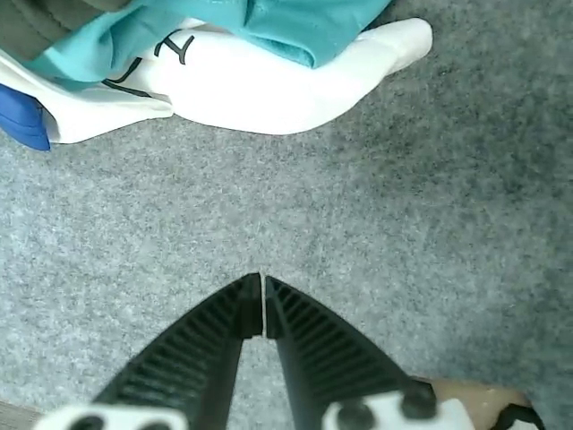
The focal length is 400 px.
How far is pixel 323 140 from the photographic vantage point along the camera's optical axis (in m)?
0.20

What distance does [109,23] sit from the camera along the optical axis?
0.421 ft

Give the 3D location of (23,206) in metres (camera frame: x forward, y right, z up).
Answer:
(0.236, -0.152, 0.005)

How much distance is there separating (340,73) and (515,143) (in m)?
0.10

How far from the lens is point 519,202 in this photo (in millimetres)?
196

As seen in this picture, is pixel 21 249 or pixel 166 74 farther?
pixel 21 249

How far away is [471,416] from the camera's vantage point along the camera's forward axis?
223mm

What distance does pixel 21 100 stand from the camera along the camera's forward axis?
189mm

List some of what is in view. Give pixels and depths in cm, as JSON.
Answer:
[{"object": "white shirt", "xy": [269, 85], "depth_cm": 16.3}, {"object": "blue cloth", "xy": [22, 117], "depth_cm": 19.6}]

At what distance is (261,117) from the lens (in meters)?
0.18

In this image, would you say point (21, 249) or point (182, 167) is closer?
point (182, 167)

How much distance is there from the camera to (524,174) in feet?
0.63

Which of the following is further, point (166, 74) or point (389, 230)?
point (389, 230)

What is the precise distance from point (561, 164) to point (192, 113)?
0.584 ft

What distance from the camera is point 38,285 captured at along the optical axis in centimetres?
24.4

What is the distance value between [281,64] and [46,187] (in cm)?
16.2

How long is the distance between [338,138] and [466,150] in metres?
0.06

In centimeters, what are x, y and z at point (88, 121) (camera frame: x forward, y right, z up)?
(20.7, -10.1, 4.8)
